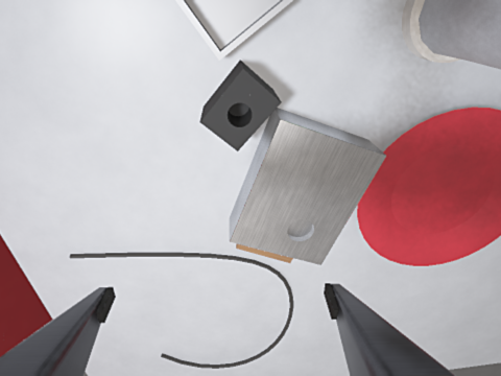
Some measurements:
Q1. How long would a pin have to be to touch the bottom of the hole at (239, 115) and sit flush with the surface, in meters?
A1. Approximately 0.039 metres.

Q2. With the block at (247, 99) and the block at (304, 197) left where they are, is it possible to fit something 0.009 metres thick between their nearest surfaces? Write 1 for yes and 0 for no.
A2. 1

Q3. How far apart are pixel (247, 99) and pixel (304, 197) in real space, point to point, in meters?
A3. Approximately 0.129 metres.

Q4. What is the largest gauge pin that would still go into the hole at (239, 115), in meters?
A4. Approximately 0.024 metres.

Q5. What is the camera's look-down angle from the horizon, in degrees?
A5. Approximately 62 deg.

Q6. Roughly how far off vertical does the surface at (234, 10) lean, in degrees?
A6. Approximately 90 deg.

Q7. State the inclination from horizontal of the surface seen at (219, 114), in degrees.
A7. Approximately 0 deg.

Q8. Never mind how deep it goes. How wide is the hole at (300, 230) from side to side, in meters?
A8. Approximately 0.031 metres.

